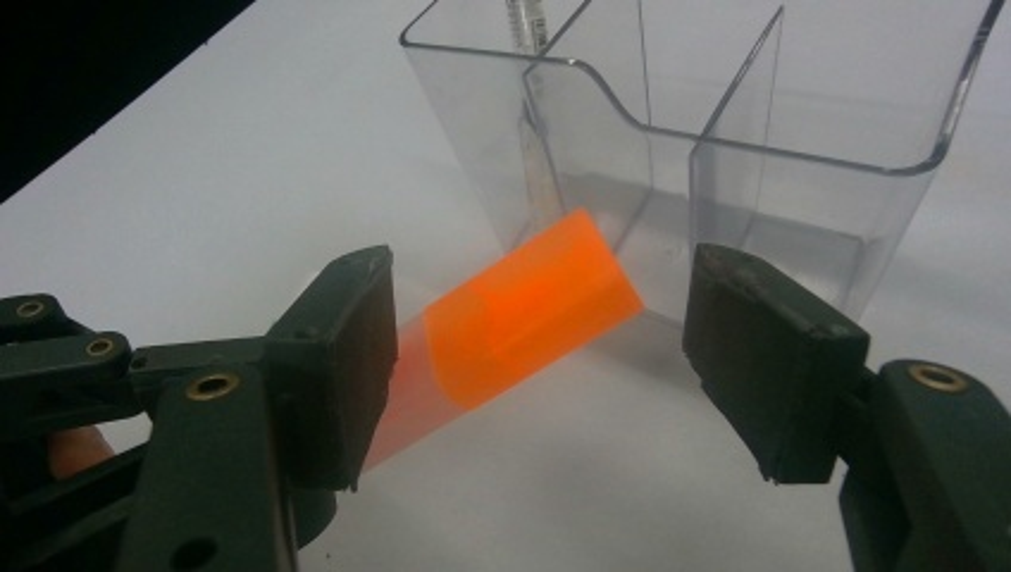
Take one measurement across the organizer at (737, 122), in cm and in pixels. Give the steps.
Physical size: about 12.4 cm
Opposite edges: (461, 160), (940, 160)
Size in pixels = 940 - 461 = 479 px
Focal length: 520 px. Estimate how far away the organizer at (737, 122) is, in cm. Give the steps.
Depth = focal length * physical size / size in pixels = 520 * 12.4 / 479 = 13.5 cm
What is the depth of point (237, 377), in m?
0.07
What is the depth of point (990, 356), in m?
0.15
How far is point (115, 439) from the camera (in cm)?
22.5
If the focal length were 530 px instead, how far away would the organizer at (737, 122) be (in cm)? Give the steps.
Depth = focal length * physical size / size in pixels = 530 * 12.4 / 479 = 13.7 cm
